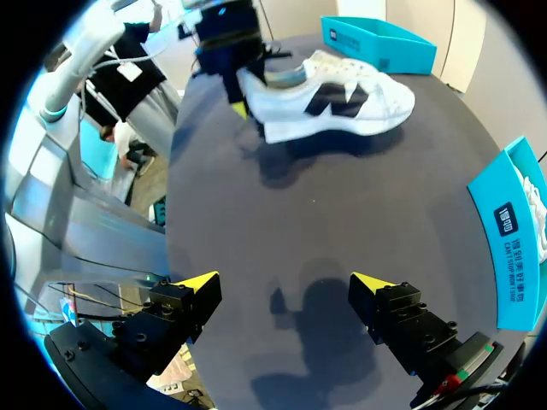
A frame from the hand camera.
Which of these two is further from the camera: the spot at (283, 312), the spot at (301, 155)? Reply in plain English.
The spot at (301, 155), it's more distant.

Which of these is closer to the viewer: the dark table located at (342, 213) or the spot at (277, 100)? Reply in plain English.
The closer one is the spot at (277, 100).

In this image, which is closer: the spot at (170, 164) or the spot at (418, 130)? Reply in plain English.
The spot at (418, 130) is closer to the camera.

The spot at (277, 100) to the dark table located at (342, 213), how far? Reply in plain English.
I'd say 19.4 cm.

